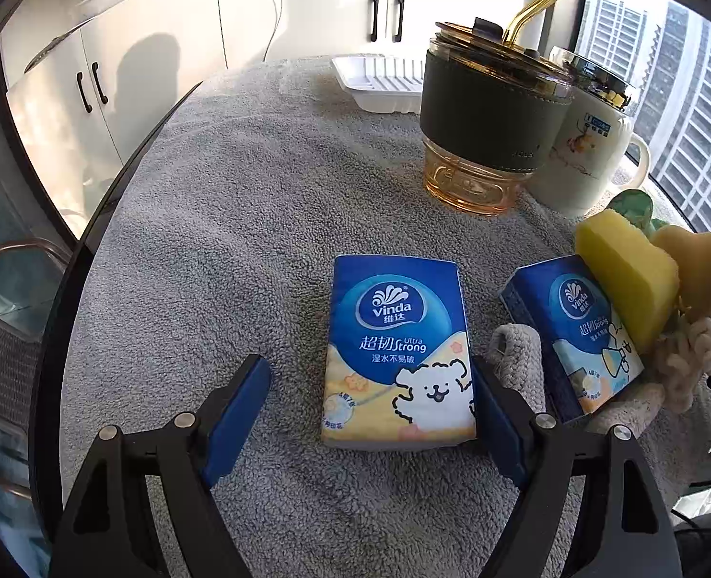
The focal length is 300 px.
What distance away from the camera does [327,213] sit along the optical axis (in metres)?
0.174

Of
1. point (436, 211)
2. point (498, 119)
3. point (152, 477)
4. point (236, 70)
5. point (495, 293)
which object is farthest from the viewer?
point (236, 70)

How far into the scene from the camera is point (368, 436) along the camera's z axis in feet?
0.271

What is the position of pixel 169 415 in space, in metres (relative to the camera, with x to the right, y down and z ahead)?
(-0.083, 0.057, 0.104)

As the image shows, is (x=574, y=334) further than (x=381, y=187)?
No

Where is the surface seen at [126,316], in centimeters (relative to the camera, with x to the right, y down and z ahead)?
(-13.2, 1.7, 13.2)

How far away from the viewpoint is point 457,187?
0.547ft

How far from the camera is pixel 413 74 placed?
359 mm

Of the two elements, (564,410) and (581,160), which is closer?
(564,410)

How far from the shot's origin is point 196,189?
193mm

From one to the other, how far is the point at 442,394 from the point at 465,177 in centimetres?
12.5

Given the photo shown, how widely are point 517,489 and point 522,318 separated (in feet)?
0.257

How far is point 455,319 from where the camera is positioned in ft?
0.346

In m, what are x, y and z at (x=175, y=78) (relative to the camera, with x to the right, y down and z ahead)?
(-0.443, -0.503, 0.481)

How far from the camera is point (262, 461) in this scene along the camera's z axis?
98 mm

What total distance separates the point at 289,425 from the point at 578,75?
255 mm

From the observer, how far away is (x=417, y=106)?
0.254 meters

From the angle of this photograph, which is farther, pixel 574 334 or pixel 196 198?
pixel 196 198

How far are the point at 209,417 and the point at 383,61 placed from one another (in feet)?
1.544

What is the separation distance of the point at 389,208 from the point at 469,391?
12.3cm

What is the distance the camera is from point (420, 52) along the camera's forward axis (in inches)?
21.83

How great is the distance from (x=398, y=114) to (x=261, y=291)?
0.235 meters

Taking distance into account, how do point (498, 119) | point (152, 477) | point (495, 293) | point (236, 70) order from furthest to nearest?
point (236, 70)
point (495, 293)
point (498, 119)
point (152, 477)
